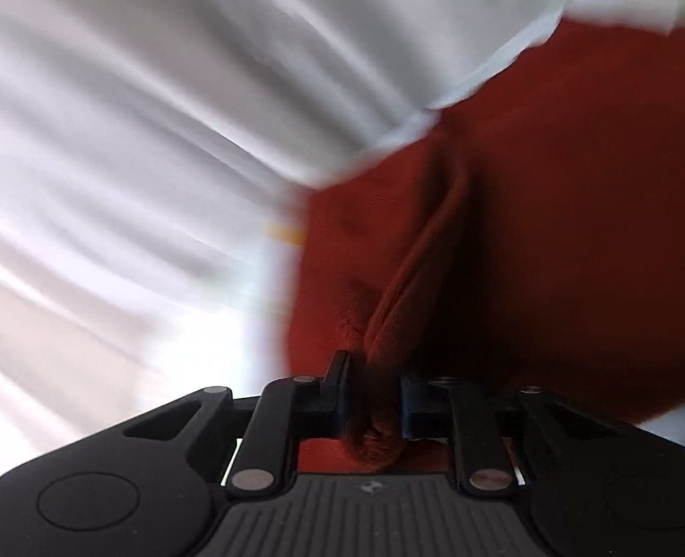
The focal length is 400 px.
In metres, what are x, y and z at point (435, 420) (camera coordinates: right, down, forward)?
(0.021, 0.033, 0.088)

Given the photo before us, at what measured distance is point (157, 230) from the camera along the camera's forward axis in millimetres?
547

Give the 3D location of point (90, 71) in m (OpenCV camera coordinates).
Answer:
(-0.286, -0.224, 0.340)

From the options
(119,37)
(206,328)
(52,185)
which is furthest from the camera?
(206,328)

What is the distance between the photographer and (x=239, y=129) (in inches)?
14.90

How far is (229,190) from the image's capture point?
0.483 metres

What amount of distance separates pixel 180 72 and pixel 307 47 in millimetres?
128

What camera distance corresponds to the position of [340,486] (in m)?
0.056

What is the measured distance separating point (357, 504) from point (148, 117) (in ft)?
1.540

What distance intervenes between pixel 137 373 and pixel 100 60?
27.09 inches

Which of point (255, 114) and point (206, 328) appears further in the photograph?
point (206, 328)

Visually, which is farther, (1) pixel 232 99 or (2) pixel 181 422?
(1) pixel 232 99

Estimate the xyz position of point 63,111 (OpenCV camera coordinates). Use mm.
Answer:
(-345, -197, 373)

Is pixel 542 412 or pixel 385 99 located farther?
pixel 385 99

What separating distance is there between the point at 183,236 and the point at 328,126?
0.891 ft

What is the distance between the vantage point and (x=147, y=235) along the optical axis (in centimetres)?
56.4

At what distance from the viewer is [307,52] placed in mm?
357

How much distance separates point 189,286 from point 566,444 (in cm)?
66.8

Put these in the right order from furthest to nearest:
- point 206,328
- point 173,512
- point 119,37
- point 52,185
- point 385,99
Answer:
1. point 206,328
2. point 52,185
3. point 385,99
4. point 119,37
5. point 173,512

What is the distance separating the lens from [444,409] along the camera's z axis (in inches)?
3.46

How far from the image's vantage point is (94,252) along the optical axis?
57.7 centimetres

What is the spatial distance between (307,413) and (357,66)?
0.367 meters

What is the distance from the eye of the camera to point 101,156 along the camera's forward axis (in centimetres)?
42.9
